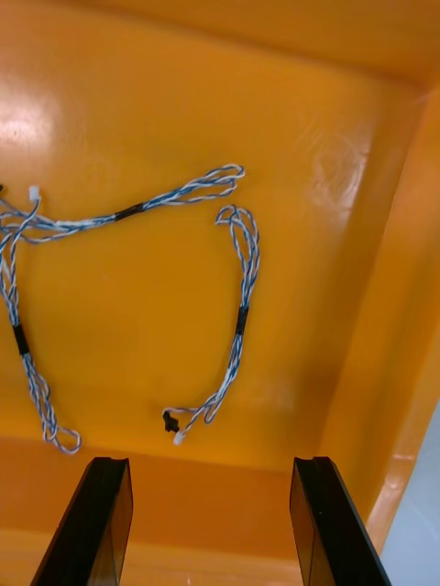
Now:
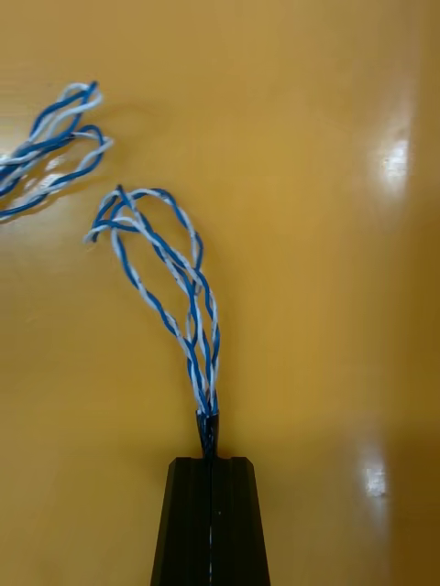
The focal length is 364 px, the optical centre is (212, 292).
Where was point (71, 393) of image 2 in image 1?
[180, 289]
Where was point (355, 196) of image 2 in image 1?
[323, 231]
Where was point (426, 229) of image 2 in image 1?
[348, 251]
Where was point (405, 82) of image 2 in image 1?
[352, 192]
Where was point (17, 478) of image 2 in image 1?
[140, 326]
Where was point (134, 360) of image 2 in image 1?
[214, 279]
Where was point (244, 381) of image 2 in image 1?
[259, 299]
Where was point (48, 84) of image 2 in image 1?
[213, 154]
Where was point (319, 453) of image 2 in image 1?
[283, 339]
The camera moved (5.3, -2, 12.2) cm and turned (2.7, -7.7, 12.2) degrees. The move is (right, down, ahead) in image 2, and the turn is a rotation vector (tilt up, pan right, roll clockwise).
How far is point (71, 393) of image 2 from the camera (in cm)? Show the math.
Match in image 1: (180, 289)
Lens distortion: small
With the camera's turn undone = (180, 289) rotated by (-2.7, 7.7, -12.2) degrees = (231, 308)
Disparity in x = 231 - 71 = 160 px
Pixels from centre = 231 - 212 = 19 px
Depth = (focal length * move right - pixels from centre * move ahead) / disparity = (364 * 5.3 - 19 * 12.2) / 160 = (1929.2 - 231.8) / 160 = 1697.4 / 160 = 10.6 cm
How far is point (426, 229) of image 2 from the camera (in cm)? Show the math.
Match in image 1: (348, 251)
Lens distortion: small
With the camera's turn undone = (348, 251) rotated by (-2.7, 7.7, -12.2) degrees = (395, 232)
Disparity in x = 395 - 426 = -31 px
Pixels from centre = 395 - 212 = 183 px
Depth = (focal length * move right - pixels from centre * move ahead) / disparity = (364 * 5.3 - 183 * 12.2) / (-31) = (1929.2 - 2232.6) / (-31) = -303.4 / (-31) = 9.8 cm
